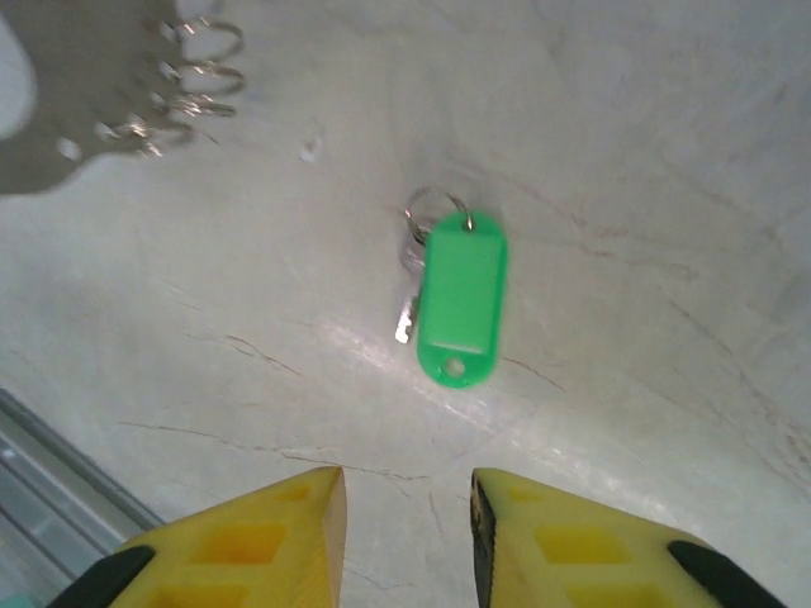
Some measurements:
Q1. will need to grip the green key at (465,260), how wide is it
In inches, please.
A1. Just about 0.9 inches.

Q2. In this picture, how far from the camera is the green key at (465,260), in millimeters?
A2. About 130 millimeters.

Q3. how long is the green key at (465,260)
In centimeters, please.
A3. Roughly 4.8 centimeters.

